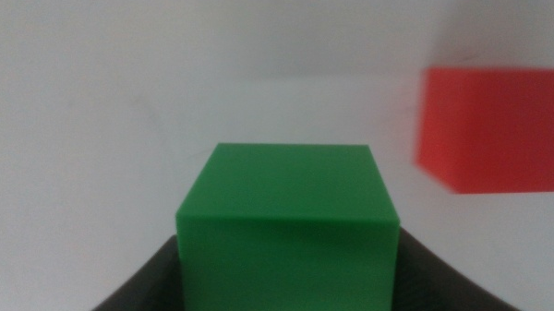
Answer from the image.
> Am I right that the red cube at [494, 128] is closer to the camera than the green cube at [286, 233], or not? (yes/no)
no
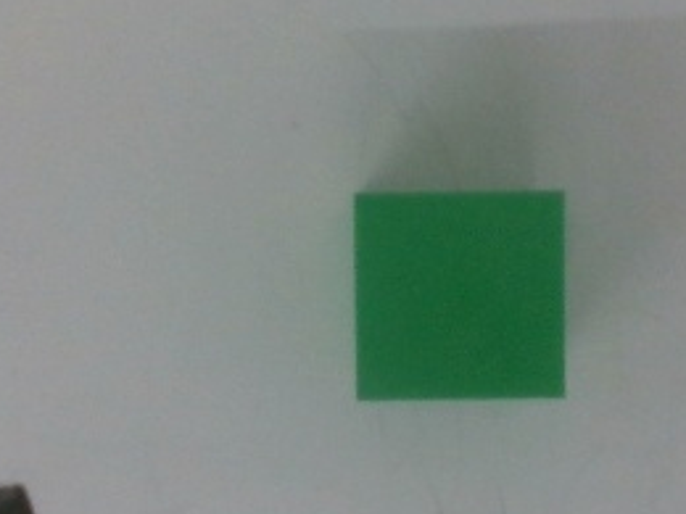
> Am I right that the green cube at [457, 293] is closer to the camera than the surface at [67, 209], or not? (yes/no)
yes
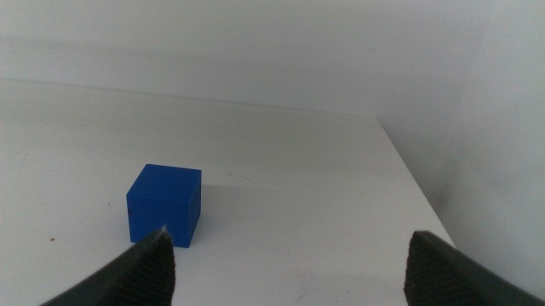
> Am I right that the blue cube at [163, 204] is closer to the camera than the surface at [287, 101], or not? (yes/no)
yes
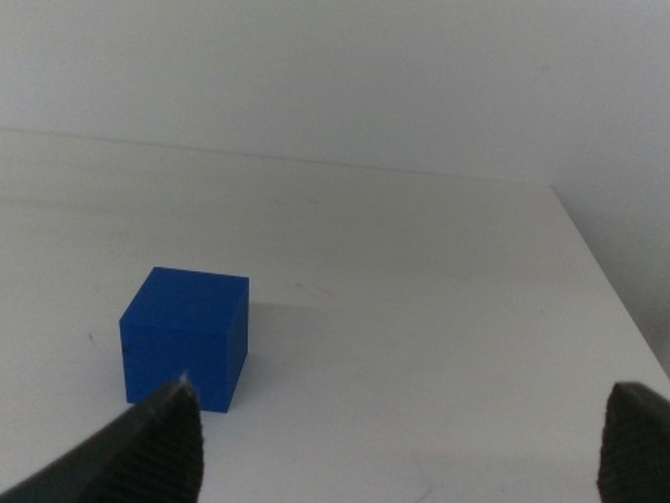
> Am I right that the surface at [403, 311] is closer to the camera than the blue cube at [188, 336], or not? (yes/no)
no
